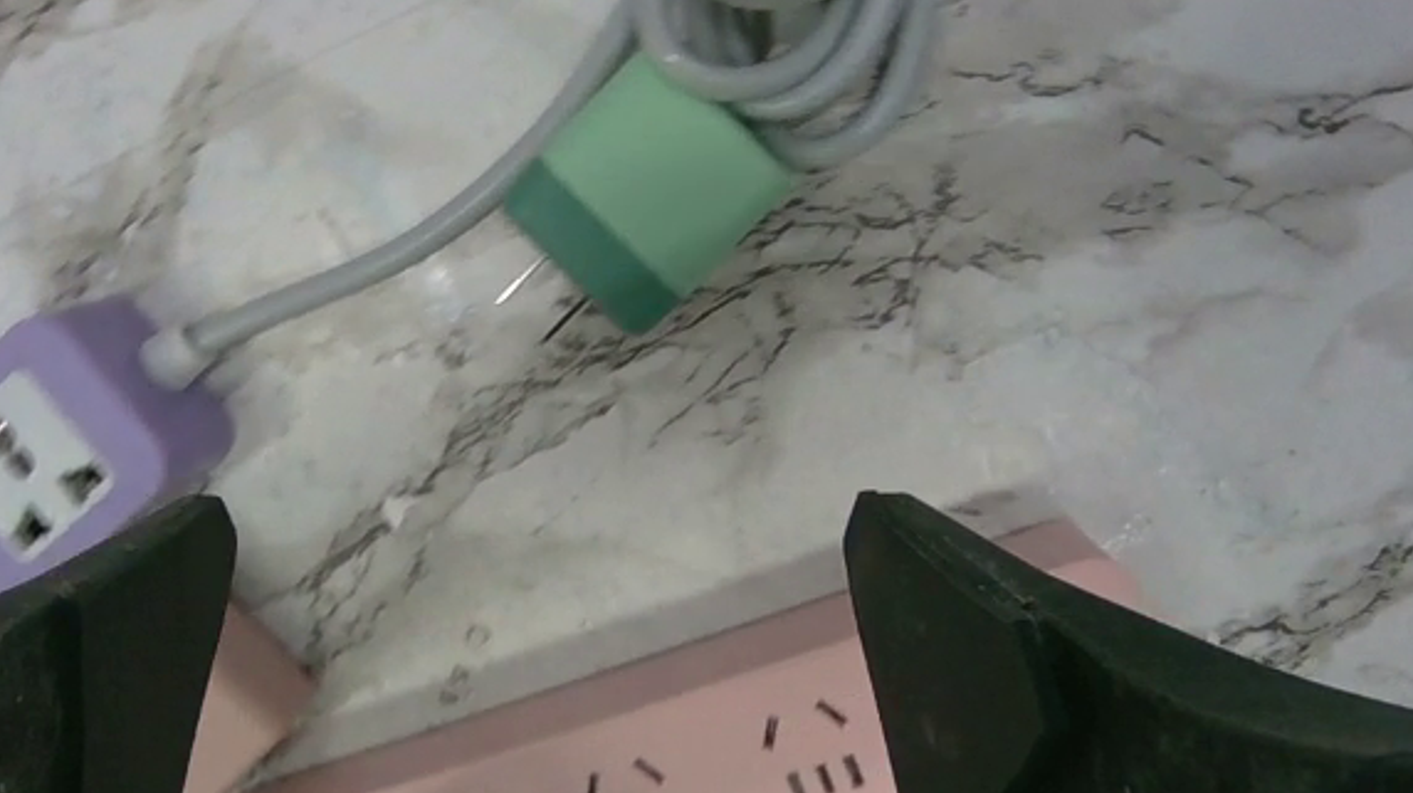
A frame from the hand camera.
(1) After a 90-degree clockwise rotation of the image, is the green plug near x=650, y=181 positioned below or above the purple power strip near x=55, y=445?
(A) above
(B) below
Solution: (B) below
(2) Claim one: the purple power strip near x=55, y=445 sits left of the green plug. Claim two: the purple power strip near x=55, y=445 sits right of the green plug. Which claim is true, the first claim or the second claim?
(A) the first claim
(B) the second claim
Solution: (A) the first claim
